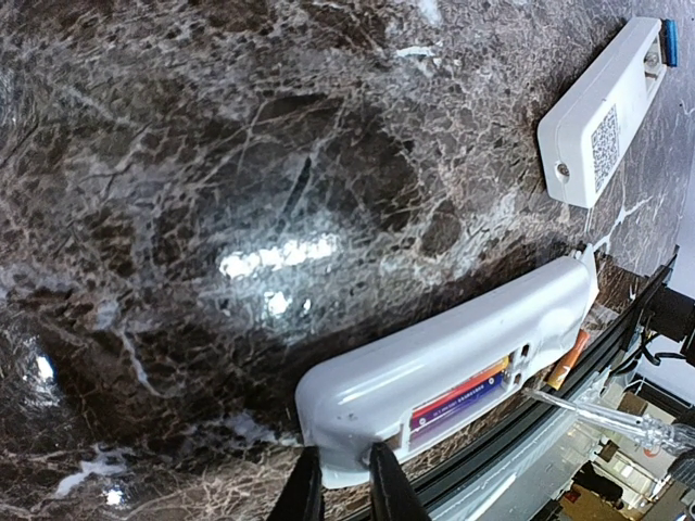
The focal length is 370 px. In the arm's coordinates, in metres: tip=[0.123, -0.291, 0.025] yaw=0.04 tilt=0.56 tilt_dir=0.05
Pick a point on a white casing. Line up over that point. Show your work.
White casing: at (358, 398)
Where the gripper would land: (347, 459)
Offset right in the picture ≈ 0.006 m
Offset up in the picture ≈ 0.020 m
Picture right, in the arm's axes = (cos(yaw), sin(yaw)) = (cos(0.04), sin(0.04)) = (0.999, 0.040)
Picture up, in the arm's axes = (-sin(yaw), cos(yaw)) = (-0.040, 0.999)
Move = offset right * picture right + offset up * picture up = 0.006 * (0.999, 0.040) + 0.020 * (-0.040, 0.999) = (0.005, 0.020) m
New position = tip + move = (0.123, -0.291) + (0.005, 0.020) = (0.128, -0.271) m
Length of the move = sqrt(0.005^2 + 0.020^2) = 0.021 m
Lined up before moving (within 0.02 m)? 0.021 >= 0.02, so no
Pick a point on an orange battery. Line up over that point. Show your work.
Orange battery: at (556, 385)
Where the gripper would land: (347, 459)
Offset right in the picture ≈ 0.159 m
Offset up in the picture ≈ -0.067 m (measured parallel to the ground, though from here the point appears above the landing spot)
Picture right, in the arm's axes = (cos(yaw), sin(yaw)) = (cos(0.04), sin(0.04)) = (0.999, 0.040)
Picture up, in the arm's axes = (-sin(yaw), cos(yaw)) = (-0.040, 0.999)
Move = offset right * picture right + offset up * picture up = 0.159 * (0.999, 0.040) + (-0.067) * (-0.040, 0.999) = (0.162, -0.061) m
New position = tip + move = (0.123, -0.291) + (0.162, -0.061) = (0.285, -0.352) m
Length of the move = sqrt(0.162^2 + (-0.061)^2) = 0.173 m
Lined up before moving (within 0.02 m)? 0.173 >= 0.02, so no
